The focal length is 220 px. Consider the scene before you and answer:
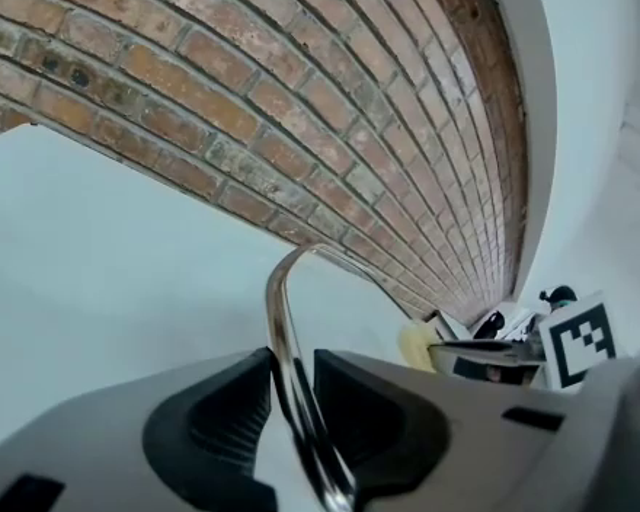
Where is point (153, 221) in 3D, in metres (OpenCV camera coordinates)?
(-0.162, -0.032, 0.178)

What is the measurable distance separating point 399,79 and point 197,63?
35.3cm

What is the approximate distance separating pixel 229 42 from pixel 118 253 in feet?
1.041

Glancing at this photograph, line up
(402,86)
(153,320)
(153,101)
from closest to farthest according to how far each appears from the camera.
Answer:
(153,320) → (153,101) → (402,86)

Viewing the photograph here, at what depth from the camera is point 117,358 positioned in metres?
0.093

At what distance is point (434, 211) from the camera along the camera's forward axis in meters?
0.643

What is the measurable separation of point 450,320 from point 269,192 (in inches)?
61.85

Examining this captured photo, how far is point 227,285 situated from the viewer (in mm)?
206

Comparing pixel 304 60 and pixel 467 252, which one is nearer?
pixel 304 60

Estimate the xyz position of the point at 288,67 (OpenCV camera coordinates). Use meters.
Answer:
(-0.040, -0.290, 0.271)

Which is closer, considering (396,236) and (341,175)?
(341,175)

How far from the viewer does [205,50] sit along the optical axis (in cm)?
21.0

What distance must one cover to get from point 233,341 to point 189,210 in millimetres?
166

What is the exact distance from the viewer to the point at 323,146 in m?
0.382

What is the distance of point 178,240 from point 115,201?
73mm

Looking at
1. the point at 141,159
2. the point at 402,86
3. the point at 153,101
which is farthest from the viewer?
the point at 402,86

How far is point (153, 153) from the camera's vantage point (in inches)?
10.73

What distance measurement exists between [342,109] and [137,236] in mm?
371

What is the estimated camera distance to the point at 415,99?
0.379m

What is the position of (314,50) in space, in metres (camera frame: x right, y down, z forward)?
(0.002, -0.319, 0.265)

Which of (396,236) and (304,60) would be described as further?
(396,236)

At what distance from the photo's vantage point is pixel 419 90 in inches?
14.53

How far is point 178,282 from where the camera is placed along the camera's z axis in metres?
0.162
